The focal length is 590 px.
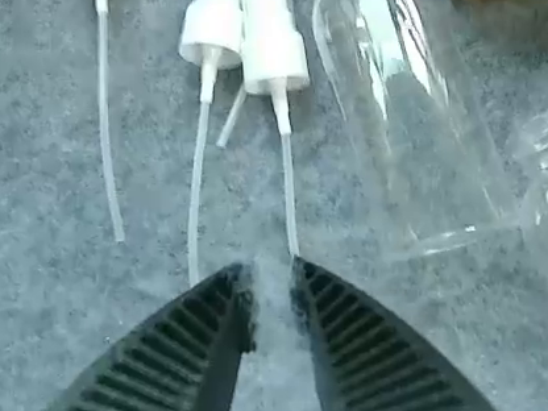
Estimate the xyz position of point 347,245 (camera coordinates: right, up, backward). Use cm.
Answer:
(2.5, -1.4, -20.8)

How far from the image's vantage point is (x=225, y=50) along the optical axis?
0.21 meters

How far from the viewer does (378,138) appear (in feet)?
0.69

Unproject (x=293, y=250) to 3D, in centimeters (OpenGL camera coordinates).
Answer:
(0.7, -1.6, -21.1)

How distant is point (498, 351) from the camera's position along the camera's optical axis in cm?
19.3

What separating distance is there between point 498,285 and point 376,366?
0.11 meters

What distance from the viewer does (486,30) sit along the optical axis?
20.9 centimetres

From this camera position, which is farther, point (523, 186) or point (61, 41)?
point (61, 41)

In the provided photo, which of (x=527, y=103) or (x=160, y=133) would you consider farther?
(x=160, y=133)

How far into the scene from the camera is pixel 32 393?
8.86 inches

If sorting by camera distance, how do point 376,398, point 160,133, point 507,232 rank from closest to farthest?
point 376,398, point 507,232, point 160,133

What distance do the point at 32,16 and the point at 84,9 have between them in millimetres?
24

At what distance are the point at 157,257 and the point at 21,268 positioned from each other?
2.21 inches

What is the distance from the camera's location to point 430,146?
207 millimetres

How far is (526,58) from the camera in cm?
20.5

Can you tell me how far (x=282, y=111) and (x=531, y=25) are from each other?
92 mm

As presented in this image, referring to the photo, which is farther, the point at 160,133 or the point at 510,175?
the point at 160,133

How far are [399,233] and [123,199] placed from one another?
10.5cm

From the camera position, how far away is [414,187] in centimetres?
20.6

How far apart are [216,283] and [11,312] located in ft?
0.46

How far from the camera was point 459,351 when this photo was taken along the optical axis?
0.640 ft

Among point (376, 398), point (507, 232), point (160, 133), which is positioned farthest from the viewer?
point (160, 133)

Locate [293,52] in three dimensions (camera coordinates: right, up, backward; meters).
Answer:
(0.007, 0.054, -0.207)
